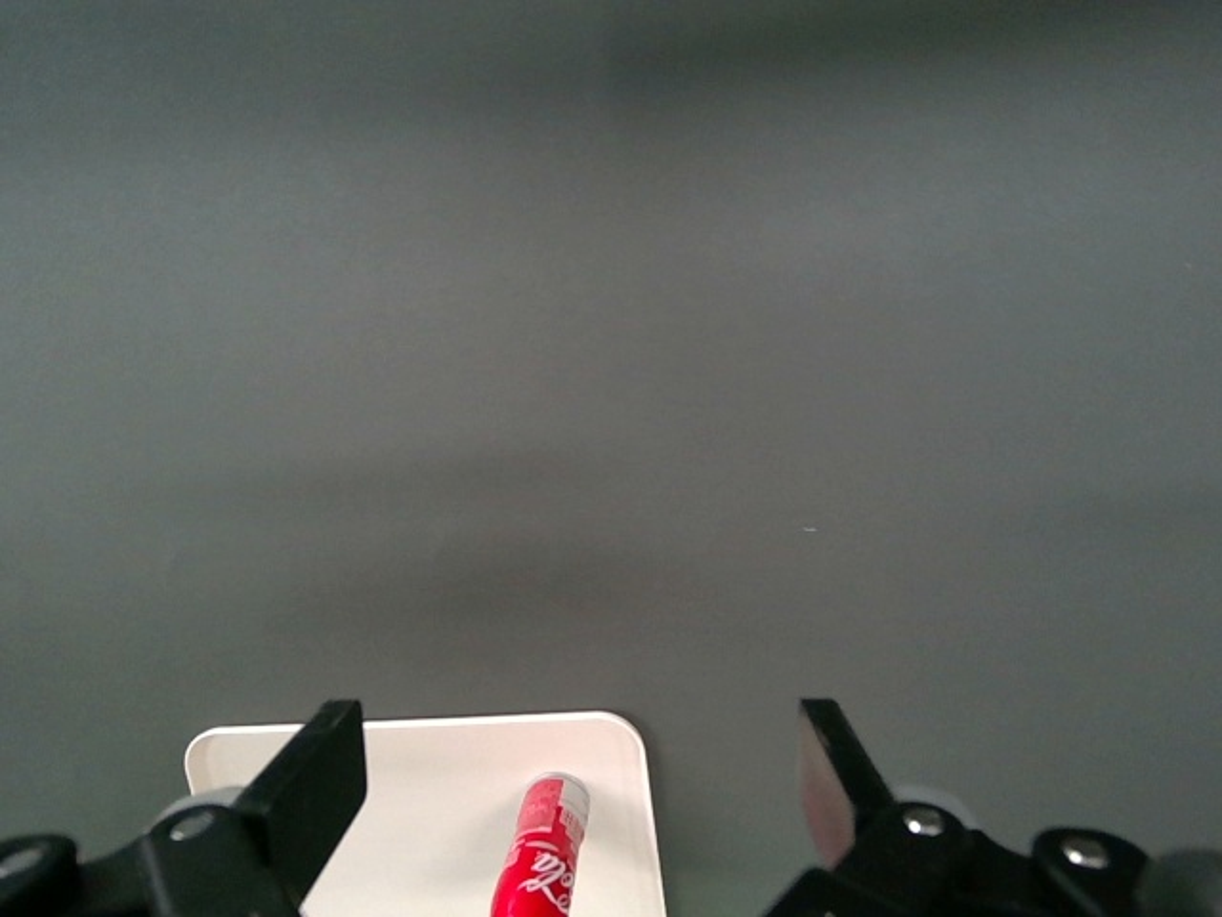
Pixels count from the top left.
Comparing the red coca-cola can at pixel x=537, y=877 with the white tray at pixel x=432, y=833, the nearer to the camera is the red coca-cola can.
